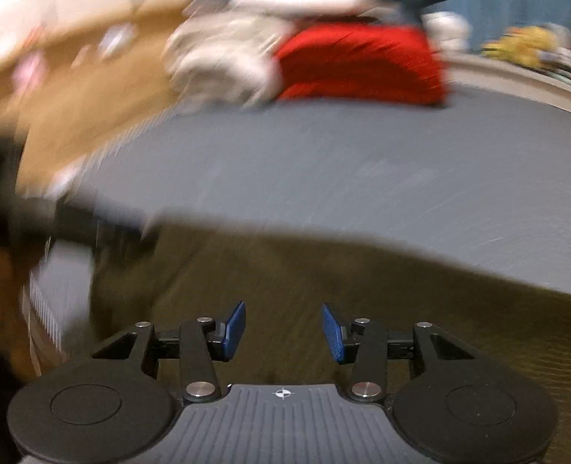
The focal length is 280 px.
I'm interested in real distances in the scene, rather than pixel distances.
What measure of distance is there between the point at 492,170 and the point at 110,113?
1331 mm

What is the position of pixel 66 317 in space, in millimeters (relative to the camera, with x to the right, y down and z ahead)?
(-337, 126, 320)

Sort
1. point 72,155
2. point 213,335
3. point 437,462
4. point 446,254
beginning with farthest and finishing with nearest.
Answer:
point 72,155 > point 446,254 > point 213,335 > point 437,462

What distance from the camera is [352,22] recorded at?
0.751 meters

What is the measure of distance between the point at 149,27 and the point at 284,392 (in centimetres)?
152.0

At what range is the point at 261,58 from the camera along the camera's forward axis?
0.911m

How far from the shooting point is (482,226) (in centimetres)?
32.1

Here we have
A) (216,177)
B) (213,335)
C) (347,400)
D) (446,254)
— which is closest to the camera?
(347,400)

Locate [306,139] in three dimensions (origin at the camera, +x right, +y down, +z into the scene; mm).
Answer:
(49, -224, 653)

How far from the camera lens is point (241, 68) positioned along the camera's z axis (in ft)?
2.981

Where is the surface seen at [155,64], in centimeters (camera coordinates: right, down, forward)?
(-62.2, -81.1, 107.6)

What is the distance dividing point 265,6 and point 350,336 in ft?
3.805

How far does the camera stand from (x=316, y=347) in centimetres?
23.0

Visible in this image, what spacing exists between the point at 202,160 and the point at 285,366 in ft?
1.881

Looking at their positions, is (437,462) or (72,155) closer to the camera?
(437,462)

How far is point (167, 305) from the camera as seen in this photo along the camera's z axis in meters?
0.294

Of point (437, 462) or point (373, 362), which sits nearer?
point (437, 462)

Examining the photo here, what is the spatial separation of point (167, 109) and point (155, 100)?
87 mm

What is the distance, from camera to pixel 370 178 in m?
0.459

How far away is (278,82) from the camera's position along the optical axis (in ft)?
3.028

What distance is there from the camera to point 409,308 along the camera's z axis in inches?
7.99

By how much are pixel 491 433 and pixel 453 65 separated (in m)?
1.461

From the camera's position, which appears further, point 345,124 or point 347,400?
point 345,124
